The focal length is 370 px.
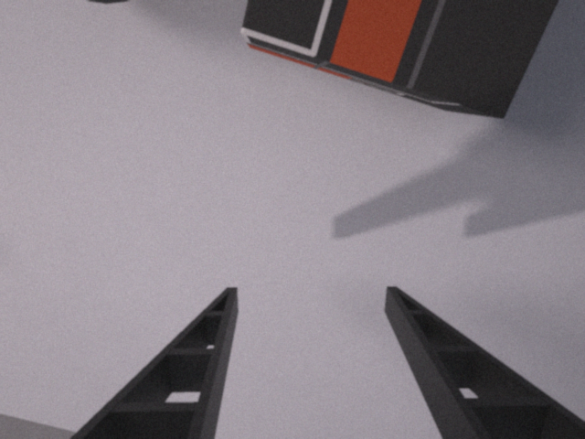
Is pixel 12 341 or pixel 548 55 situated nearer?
pixel 548 55

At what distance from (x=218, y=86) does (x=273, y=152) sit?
0.029m

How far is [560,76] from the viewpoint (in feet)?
0.421

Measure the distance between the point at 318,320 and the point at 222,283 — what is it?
4.4cm

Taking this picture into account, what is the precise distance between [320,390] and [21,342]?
13.1 centimetres

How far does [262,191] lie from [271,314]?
2.12 inches

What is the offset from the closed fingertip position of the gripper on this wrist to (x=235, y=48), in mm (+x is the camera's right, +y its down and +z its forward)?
(-25, -82, 3)

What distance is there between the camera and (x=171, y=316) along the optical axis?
154 millimetres

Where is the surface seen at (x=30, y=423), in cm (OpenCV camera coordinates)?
(-31.3, 24.4, 43.8)

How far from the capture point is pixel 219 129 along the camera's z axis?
12.9cm

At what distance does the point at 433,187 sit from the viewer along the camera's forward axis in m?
0.140

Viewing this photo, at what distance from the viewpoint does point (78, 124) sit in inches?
4.98

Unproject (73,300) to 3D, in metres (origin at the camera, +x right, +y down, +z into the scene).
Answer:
(-0.089, 0.033, 0.149)

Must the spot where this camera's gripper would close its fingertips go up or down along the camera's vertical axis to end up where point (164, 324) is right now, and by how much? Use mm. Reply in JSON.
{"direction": "down", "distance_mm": 19}

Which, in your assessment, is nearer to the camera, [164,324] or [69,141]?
[69,141]

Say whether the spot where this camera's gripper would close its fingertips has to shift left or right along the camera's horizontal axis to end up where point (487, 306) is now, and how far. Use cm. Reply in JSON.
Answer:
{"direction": "right", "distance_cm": 7.8}

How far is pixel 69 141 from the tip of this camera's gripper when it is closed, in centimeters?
10.0

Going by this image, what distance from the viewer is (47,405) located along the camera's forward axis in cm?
16.7

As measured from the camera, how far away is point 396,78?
91mm

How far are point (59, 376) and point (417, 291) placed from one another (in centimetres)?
16.0

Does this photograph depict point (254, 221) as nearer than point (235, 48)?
No

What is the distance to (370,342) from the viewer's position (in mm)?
163

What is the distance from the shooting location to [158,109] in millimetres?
126

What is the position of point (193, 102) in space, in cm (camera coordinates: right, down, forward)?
(-3.4, -4.0, 12.6)

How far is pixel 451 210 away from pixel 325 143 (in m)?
0.057
